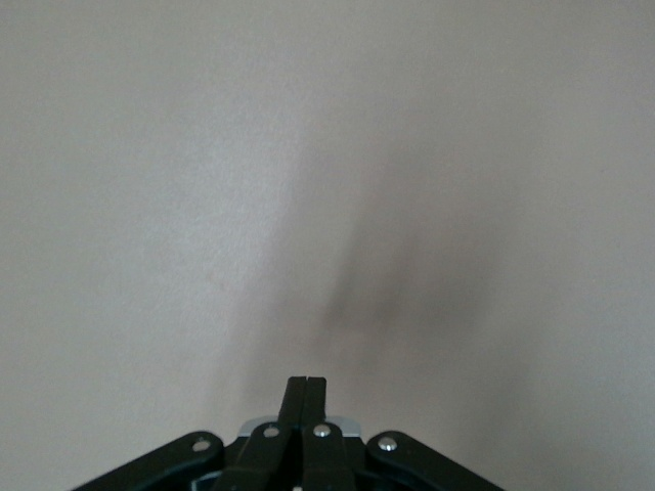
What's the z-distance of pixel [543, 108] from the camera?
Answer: ~0.218 m
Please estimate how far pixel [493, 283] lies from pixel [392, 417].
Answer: ~0.095 m
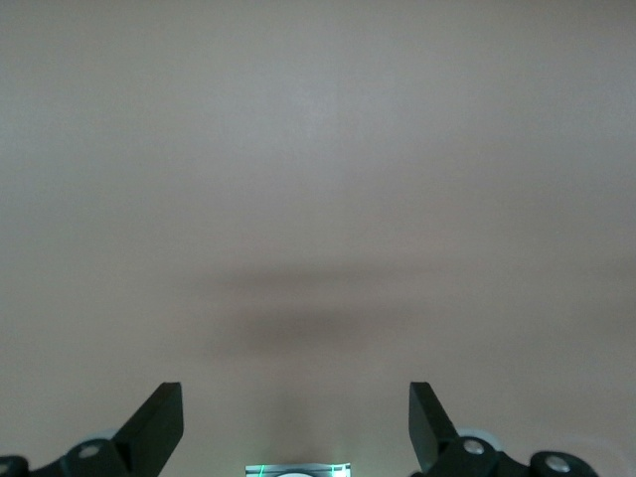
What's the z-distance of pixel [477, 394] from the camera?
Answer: ~0.679 m
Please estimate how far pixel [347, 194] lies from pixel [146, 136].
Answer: ~0.328 m
